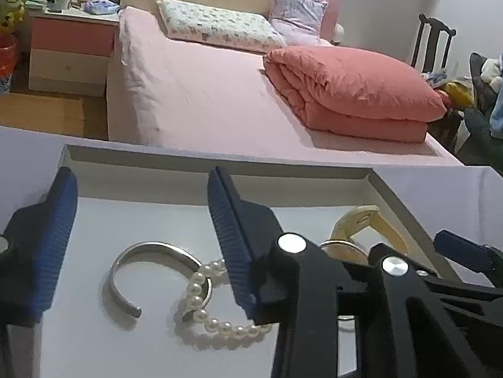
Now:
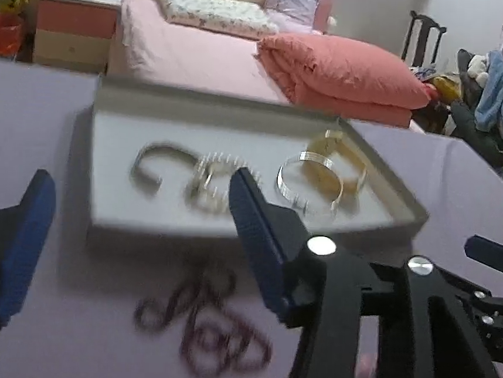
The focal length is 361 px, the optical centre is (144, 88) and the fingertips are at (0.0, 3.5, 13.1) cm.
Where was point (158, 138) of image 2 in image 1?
[144, 237]
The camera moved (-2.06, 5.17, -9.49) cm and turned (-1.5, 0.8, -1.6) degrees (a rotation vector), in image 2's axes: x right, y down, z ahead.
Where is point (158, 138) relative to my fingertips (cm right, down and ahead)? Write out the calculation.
In image 1: (144, 237)
Lens distortion: small
Corrected for the turn = (144, 237) rotated by (1.5, -0.8, 1.6) degrees = (135, 226)
Disparity in y = 226 - 138 = 88 px
Pixels from centre = 226 - 88 = 138 px
Depth = (focal length * move down - pixels from centre * move ahead) / disparity = (361 * 5.17 - 138 * (-9.49)) / 88 = (1866.37 - (-1309.62)) / 88 = 3175.99 / 88 = 36.1 cm
Right of the camera = (x - centre x) * depth / focal length = (158 - 144) * 36.1 / 361 = 1.4 cm
Down from the camera = (y - centre y) * depth / focal length = (138 - 88) * 36.1 / 361 = 5.0 cm
From the fingertips = (right, down, depth) - fingertips = (1.4, 5.0, 36.1) - (0.0, 3.5, 13.1) = (1.4, 1.5, 23.0) cm
Between the fingers? no
